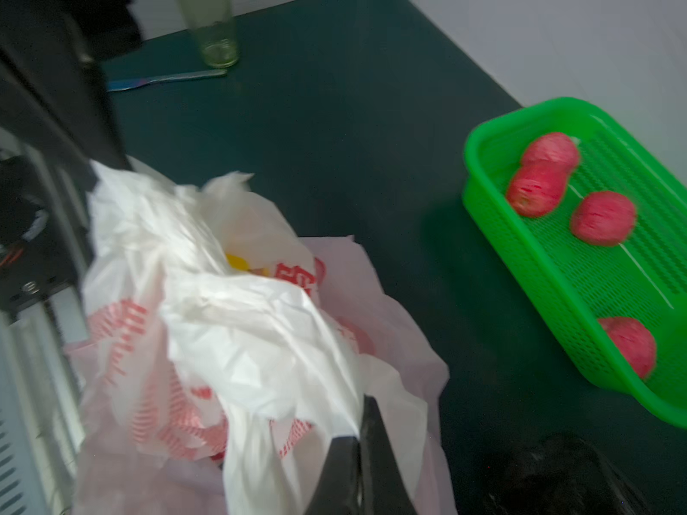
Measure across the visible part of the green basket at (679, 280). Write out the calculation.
Actual size ≈ 25.3 cm
Edge pixels: (549, 326), (686, 189)
Apparent size = sqrt((686 - 549)^2 + (326 - 189)^2) = 194 px
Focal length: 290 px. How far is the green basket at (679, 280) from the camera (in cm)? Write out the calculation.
Depth = focal length * actual size / apparent size = 290 * 25.3 / 194 = 37.8 cm
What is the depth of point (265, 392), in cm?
8.5
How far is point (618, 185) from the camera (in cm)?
44.1
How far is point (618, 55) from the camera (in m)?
0.434
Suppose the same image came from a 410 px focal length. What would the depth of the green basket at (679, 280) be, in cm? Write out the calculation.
Depth = focal length * actual size / apparent size = 410 * 25.3 / 194 = 53.5 cm
